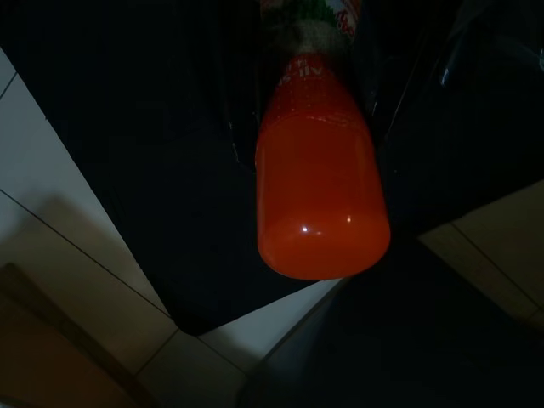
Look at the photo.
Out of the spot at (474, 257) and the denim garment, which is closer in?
No denim garment in view
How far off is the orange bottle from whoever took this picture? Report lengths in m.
0.062
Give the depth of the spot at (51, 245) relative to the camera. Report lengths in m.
0.725
